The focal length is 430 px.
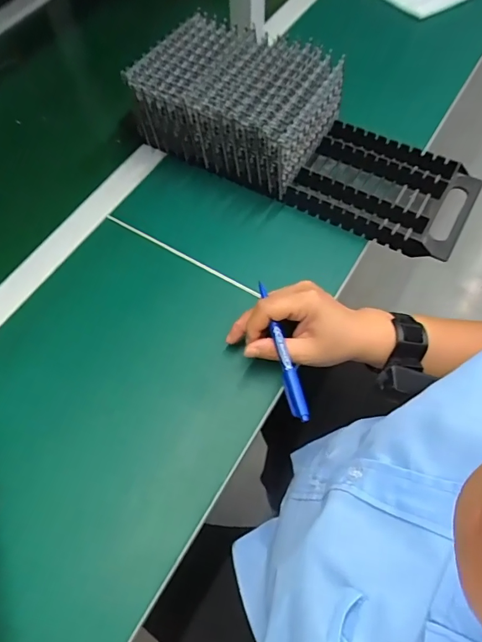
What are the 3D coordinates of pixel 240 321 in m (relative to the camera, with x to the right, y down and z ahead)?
(-0.001, 0.000, 0.424)

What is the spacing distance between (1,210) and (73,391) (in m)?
0.325

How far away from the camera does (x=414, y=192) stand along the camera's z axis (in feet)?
1.757

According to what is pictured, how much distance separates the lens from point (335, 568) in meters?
0.257

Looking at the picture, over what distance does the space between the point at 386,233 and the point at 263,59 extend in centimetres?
25.9

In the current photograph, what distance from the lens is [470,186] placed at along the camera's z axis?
516 millimetres

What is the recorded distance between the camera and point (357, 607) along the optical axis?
0.754 feet

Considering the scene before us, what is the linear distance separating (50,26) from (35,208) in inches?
18.02

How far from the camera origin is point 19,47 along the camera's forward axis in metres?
0.844

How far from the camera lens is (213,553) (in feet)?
2.052

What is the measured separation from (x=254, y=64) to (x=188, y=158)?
13.6 cm

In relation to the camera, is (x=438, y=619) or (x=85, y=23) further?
(x=85, y=23)

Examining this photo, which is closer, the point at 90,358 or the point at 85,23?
the point at 90,358

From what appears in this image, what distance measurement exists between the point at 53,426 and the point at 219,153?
15.26 inches

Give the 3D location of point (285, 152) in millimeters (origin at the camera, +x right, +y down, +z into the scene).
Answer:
(49, -186, 472)

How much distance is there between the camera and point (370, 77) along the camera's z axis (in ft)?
3.208

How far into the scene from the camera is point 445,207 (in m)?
0.533

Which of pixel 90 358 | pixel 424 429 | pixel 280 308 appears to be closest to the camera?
pixel 424 429

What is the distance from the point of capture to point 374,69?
3.114 feet

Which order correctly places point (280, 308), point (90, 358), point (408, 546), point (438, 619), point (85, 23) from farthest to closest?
point (85, 23)
point (90, 358)
point (280, 308)
point (408, 546)
point (438, 619)

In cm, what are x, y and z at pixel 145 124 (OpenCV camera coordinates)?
(-12.2, -25.1, 54.2)

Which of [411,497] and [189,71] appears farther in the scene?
[189,71]

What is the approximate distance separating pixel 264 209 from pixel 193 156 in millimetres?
115
